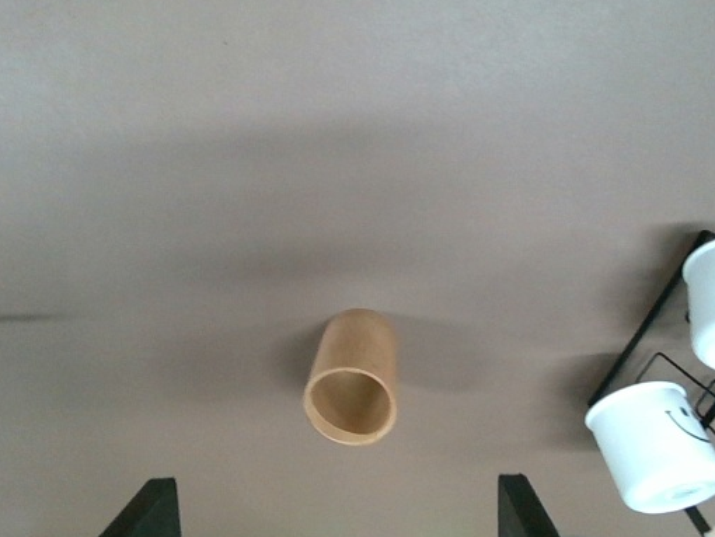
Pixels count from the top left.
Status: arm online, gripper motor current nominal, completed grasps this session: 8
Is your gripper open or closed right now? My gripper is open.
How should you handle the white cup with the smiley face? Grip gently and lift clear of the rack
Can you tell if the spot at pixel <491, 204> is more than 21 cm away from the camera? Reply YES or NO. YES
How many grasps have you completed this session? 8 grasps
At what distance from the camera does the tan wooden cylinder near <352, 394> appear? It's roughly 54.2 cm from the lens.
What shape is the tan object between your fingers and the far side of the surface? A hollow cylinder
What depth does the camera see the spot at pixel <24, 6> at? 50.0 cm or so.
